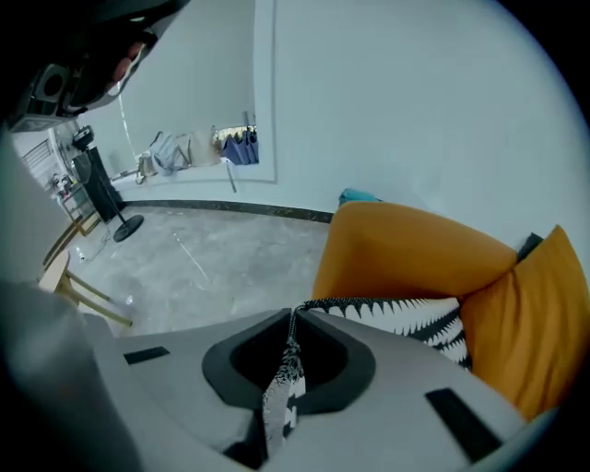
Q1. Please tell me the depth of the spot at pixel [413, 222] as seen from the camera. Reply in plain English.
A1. That's 17.7 centimetres.

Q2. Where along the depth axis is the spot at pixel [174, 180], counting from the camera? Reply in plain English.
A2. Somewhere near 92.5 centimetres.

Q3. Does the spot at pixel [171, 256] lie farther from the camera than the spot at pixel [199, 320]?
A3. yep

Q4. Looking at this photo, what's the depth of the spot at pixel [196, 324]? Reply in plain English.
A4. 47.7 centimetres, roughly.

